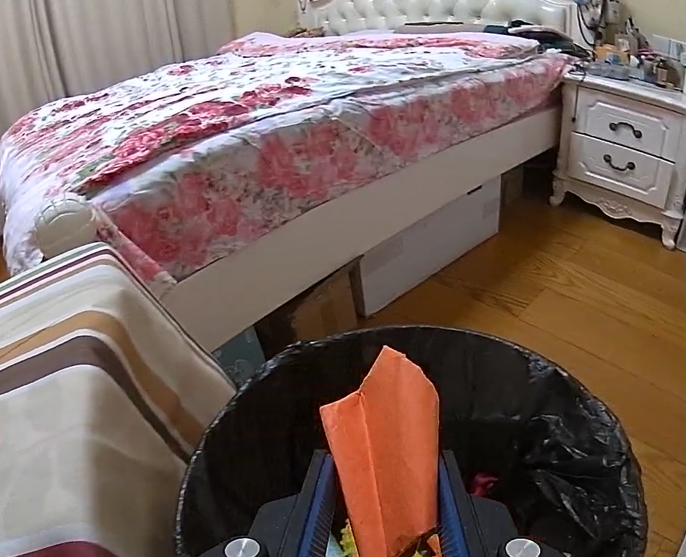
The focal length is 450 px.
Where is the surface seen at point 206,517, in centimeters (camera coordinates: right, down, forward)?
(-8.6, 13.9, 23.5)

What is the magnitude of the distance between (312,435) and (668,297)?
1.297 metres

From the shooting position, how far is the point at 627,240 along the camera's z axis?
55.52 inches

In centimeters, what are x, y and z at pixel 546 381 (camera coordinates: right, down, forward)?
(13.6, 6.6, 27.3)

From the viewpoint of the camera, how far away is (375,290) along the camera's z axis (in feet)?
3.915

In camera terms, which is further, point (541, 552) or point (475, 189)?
point (475, 189)

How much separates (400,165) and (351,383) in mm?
774

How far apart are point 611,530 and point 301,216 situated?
0.764 meters

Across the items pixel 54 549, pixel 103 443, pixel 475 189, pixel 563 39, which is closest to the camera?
pixel 54 549

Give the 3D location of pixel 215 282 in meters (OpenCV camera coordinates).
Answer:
(-0.226, 0.002, 0.782)

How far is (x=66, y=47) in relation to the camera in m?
2.117

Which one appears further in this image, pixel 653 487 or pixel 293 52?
pixel 293 52

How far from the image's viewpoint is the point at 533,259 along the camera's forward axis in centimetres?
136.6

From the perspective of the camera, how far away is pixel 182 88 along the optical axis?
1261 mm

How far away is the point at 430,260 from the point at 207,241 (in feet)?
2.424

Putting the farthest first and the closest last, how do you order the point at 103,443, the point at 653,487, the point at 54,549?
the point at 653,487 > the point at 103,443 > the point at 54,549

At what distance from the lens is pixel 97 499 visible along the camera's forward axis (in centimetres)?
17.3

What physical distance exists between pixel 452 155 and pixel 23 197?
98.7 cm

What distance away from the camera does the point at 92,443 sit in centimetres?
19.8

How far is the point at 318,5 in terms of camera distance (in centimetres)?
249.7

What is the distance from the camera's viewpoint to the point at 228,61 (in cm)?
203.0

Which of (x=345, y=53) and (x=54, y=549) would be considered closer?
(x=54, y=549)

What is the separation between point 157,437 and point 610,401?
3.118ft
